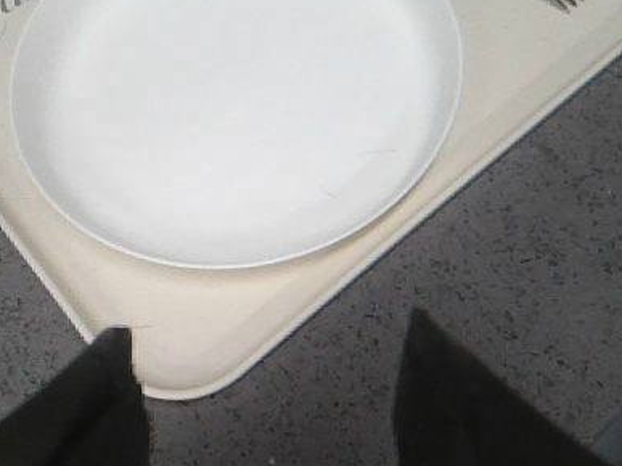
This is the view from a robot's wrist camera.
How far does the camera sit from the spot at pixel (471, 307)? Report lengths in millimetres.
290 millimetres.
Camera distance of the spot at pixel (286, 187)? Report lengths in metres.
0.313 metres.
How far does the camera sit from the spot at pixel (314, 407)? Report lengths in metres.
0.277 metres.
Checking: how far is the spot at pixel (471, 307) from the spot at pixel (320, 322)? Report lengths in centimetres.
5.5 centimetres.
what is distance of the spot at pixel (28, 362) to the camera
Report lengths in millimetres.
291 millimetres.
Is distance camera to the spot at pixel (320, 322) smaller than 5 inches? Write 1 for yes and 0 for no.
0
